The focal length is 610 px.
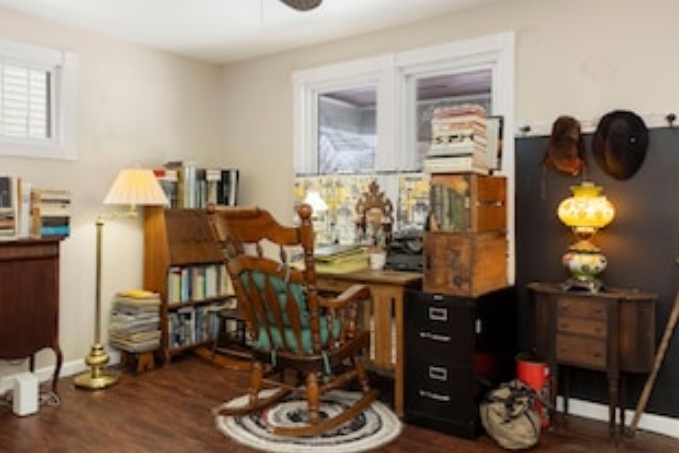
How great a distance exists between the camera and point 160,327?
4.29 meters

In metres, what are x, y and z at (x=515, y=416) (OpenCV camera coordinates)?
(0.83, 0.92, 3.04)

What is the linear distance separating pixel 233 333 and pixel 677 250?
3.03 meters

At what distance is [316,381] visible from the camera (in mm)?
3179

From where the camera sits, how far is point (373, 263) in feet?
12.9

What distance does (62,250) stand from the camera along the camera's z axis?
3966 mm

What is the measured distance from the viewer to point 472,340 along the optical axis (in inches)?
126

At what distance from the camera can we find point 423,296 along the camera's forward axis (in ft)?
10.9

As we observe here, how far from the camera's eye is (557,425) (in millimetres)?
3458

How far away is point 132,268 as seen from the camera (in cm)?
447

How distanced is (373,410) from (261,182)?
2.18m

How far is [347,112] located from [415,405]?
2258 millimetres

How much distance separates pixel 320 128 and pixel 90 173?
1762 mm

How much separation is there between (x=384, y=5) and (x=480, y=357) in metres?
2.16

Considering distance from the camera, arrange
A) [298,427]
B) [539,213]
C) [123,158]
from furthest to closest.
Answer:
[123,158], [539,213], [298,427]

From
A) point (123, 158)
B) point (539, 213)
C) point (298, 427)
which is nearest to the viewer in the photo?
point (298, 427)

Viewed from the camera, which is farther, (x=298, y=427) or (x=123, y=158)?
(x=123, y=158)

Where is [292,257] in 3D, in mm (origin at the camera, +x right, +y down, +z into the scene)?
(-378, 232, 4591)

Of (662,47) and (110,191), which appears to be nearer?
(662,47)

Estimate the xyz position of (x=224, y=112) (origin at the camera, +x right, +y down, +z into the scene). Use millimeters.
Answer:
(-1026, -998, 5213)

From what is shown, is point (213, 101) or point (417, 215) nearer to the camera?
point (417, 215)

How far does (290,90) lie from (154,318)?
6.70ft

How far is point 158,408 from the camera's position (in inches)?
136
